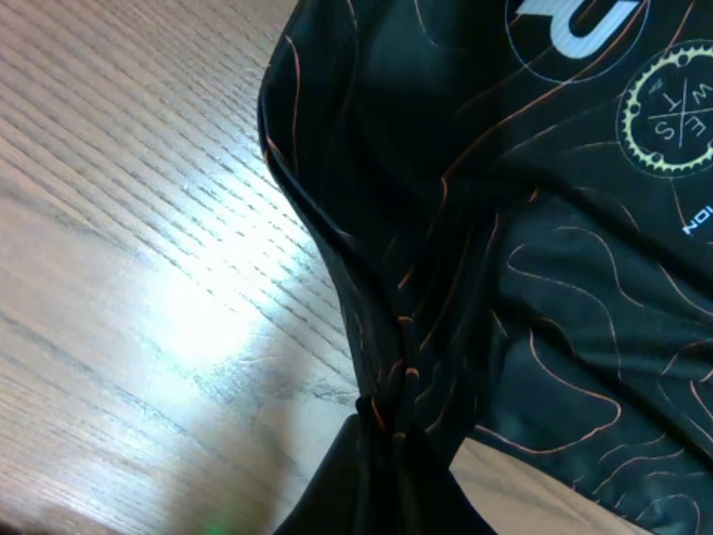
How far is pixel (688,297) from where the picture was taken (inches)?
The camera is 7.2 inches from pixel (688,297).
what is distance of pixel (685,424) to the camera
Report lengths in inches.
Approximately 8.2 inches.
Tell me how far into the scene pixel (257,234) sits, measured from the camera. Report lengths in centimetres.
I'd say 19.2 centimetres.
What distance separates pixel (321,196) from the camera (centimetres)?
Around 18.0 centimetres.
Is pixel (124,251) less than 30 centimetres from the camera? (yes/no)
Yes
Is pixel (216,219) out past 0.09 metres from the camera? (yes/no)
Yes
